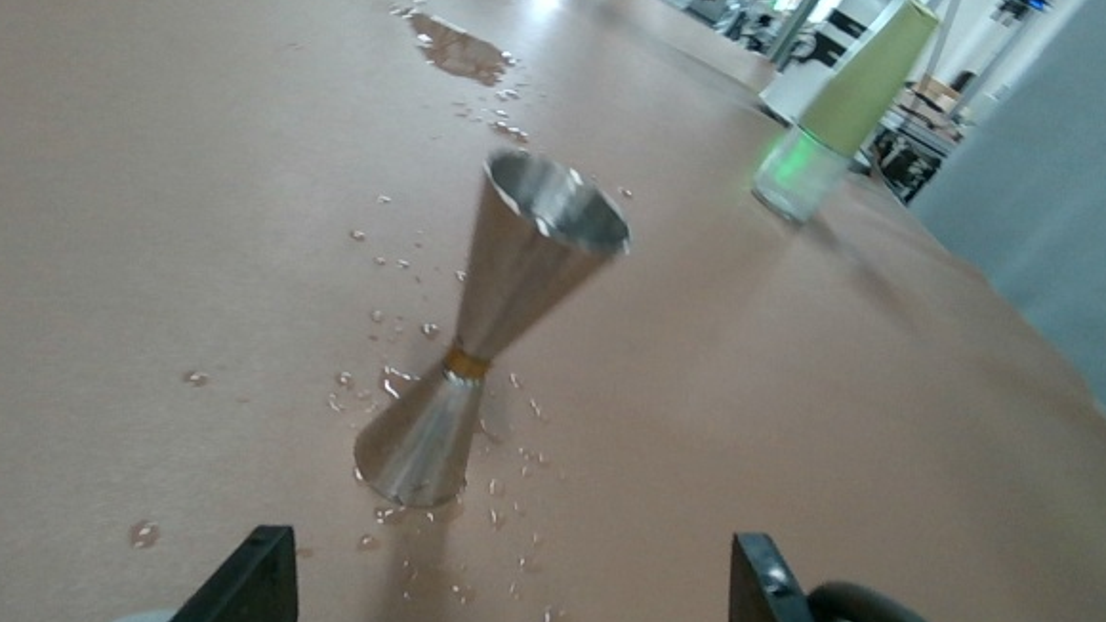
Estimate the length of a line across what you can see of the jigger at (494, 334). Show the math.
Real span: about 12.5 cm
Edges: (415, 505), (572, 170)
Apparent span = sqrt((572 - 415)^2 + (505 - 170)^2) = 370 px
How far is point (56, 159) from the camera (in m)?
0.299
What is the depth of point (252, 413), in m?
0.249
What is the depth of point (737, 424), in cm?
39.7
